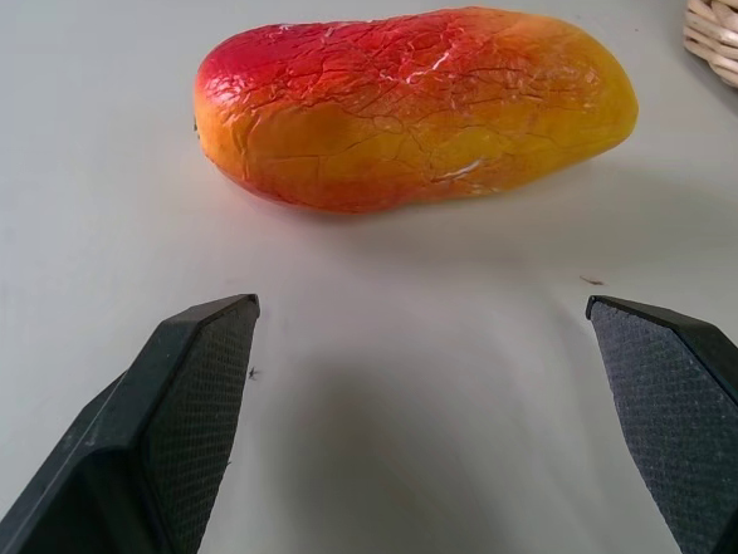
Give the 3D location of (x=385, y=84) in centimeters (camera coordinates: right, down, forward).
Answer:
(0.4, -4.5, 11.6)

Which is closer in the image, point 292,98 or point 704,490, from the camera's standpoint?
point 704,490

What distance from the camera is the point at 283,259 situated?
0.131 m

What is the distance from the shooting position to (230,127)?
120 millimetres

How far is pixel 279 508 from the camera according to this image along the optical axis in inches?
3.64

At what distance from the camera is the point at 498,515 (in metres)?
0.097

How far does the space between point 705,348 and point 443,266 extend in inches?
2.80

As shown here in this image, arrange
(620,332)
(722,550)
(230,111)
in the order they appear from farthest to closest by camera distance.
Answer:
(230,111) > (620,332) > (722,550)

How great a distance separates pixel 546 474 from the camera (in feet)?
0.333

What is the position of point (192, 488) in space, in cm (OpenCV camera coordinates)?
(-2.5, 3.0, 7.0)

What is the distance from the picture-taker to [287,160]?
12.0 cm

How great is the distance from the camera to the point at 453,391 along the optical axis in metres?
0.111

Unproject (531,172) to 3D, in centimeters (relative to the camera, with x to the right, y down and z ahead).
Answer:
(4.5, -2.9, 13.7)

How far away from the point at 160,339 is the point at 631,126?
0.133 meters

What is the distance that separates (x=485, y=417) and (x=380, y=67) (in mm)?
84

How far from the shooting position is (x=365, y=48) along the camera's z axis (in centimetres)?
11.8

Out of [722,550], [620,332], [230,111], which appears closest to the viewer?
[722,550]

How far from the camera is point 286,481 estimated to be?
0.096m

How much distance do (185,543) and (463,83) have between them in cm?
10.8

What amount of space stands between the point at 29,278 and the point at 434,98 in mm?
108

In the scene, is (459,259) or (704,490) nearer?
(704,490)

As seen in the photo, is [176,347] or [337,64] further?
[337,64]
